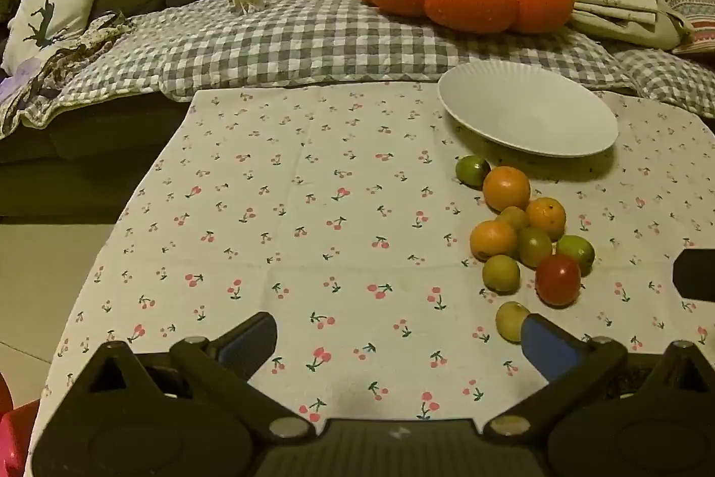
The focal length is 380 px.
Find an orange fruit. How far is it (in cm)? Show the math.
Pixel: (506, 188)
Edges: (504, 166), (508, 207)
Size in the image = sqrt((508 - 504)^2 + (207 - 166)^2) = 41 px
Physical size ≈ 3.5 cm
Depth = focal length * physical size / size in the image = 380 * 3.5 / 41 = 32.4 cm
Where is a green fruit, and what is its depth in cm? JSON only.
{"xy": [576, 247], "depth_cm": 26.7}
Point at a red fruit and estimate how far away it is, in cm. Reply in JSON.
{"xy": [559, 272], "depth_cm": 24.4}
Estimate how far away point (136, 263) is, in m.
0.27
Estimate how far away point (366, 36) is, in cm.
46.7
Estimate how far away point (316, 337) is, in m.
0.24
